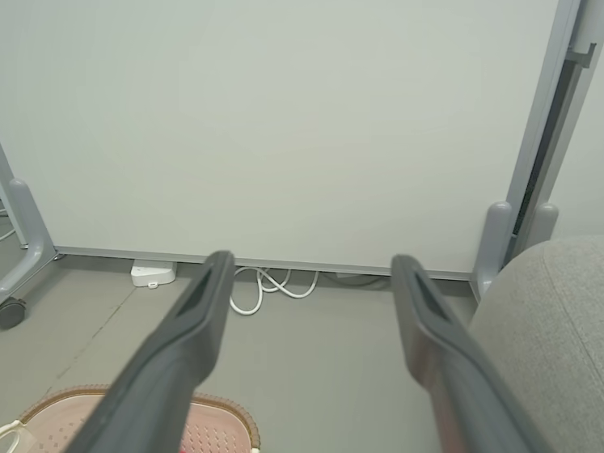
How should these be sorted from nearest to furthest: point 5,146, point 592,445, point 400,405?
point 592,445 → point 400,405 → point 5,146

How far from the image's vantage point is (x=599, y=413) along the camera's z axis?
0.244 meters

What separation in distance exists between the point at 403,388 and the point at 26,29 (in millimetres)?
856

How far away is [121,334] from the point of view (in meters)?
0.767

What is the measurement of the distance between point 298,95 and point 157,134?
0.267m

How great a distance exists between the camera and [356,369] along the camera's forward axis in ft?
2.232

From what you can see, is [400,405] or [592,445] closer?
[592,445]

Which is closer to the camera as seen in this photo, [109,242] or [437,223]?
[437,223]

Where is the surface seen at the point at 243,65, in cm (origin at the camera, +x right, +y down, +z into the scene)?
(-9.1, -25.2, 63.3)

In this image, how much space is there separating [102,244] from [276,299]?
400 mm

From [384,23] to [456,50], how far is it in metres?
0.112

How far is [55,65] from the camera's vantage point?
2.230ft

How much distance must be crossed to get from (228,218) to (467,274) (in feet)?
1.606

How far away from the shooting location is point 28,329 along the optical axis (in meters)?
0.782

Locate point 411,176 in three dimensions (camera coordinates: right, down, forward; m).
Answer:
(0.189, -0.086, 0.687)

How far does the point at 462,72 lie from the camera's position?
0.589 m

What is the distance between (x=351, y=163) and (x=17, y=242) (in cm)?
93.9

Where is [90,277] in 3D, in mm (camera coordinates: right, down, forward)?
(-489, 119, 922)

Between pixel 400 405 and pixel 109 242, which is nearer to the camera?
pixel 400 405

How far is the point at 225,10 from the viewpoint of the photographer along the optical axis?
0.597 meters

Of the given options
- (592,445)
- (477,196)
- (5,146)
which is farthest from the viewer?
(5,146)

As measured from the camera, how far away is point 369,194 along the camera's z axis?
0.717 m

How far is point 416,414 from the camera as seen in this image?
603 mm
